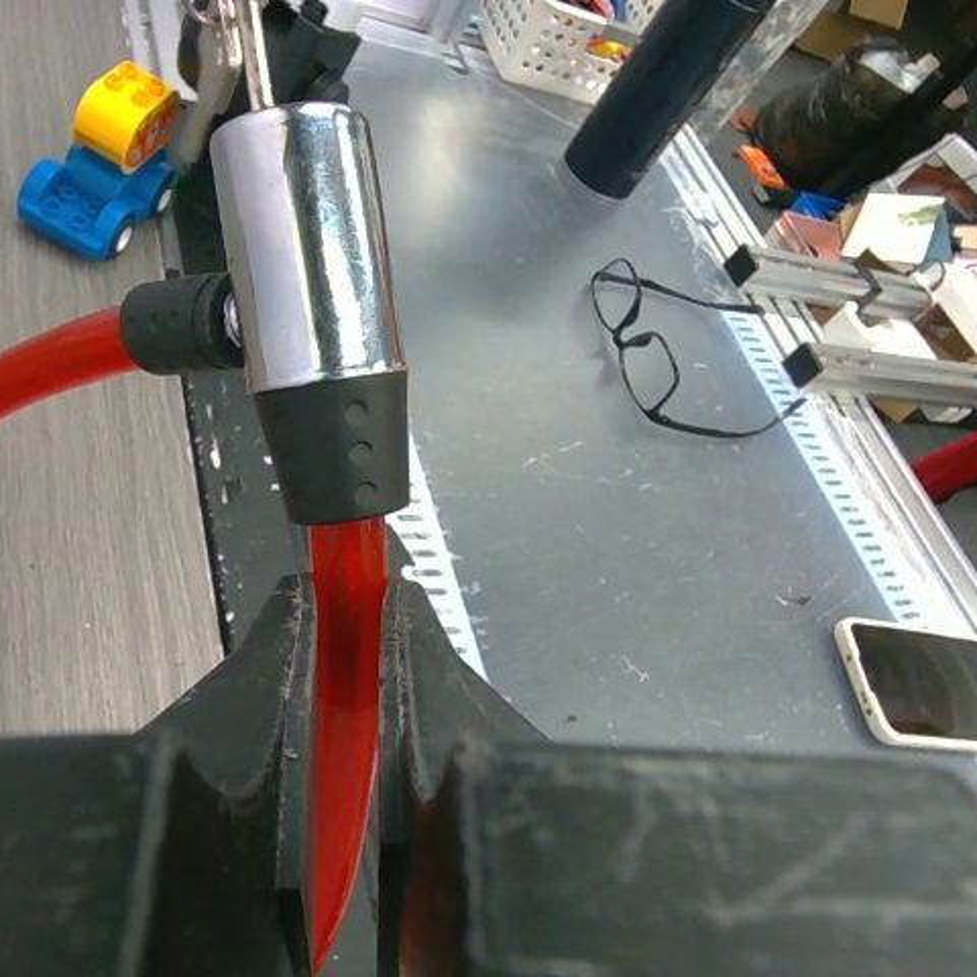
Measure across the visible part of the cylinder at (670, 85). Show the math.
True span ~ 6.6 cm
Endpoints: (630, 55), (696, 105)
Span in pixels = sqrt((696 - 630)**2 + (105 - 55)**2) = 83 px
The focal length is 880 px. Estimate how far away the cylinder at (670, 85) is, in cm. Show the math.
Depth = focal length * true span / span in pixels = 880 * 6.6 / 83 = 70.0 cm
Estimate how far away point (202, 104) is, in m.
0.50
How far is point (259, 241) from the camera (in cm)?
12.4
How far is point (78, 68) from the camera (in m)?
0.59
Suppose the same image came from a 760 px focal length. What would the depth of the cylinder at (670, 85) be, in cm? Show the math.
Depth = focal length * true span / span in pixels = 760 * 6.6 / 83 = 60.4 cm
